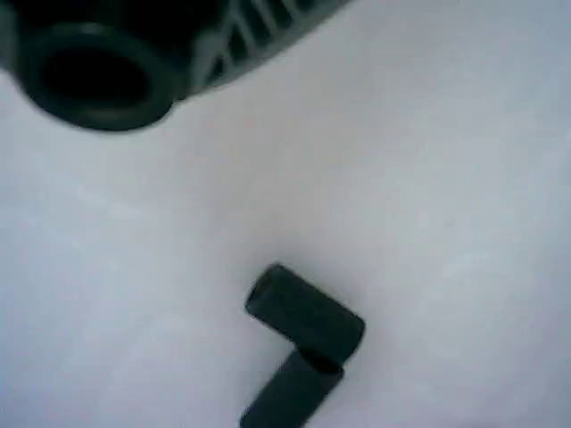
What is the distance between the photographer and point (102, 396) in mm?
213

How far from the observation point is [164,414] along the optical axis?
21.4 cm

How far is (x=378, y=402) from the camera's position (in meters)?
0.223

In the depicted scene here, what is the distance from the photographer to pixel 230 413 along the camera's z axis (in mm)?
217

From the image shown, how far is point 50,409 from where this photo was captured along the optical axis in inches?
8.32

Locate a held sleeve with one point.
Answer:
(95, 81)

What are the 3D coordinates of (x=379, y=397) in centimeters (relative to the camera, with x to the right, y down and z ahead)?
(5.4, 10.4, 22.2)

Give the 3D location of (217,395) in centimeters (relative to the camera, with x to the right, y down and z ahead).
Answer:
(-3.4, 10.0, 21.7)

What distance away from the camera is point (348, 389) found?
0.221 meters

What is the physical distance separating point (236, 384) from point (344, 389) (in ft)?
0.192

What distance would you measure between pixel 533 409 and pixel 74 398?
252 millimetres

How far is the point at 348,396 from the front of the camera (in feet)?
0.727

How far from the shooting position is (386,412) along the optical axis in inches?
8.80
